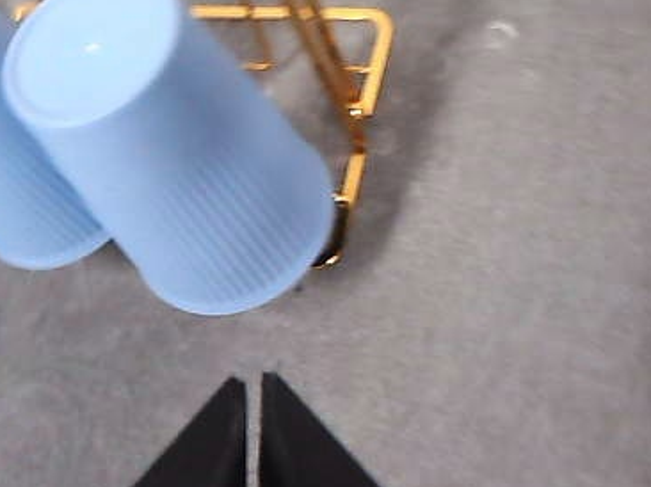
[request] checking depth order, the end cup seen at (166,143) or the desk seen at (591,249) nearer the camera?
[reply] Should be the end cup.
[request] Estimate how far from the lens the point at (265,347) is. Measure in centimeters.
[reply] Looks like 32.8 centimeters.
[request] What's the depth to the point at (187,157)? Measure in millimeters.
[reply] It's 226 millimeters away.
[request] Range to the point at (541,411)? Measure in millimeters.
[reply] Around 291 millimeters.
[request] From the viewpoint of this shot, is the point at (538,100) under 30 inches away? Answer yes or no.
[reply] Yes.
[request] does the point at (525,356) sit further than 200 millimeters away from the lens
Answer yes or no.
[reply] Yes.
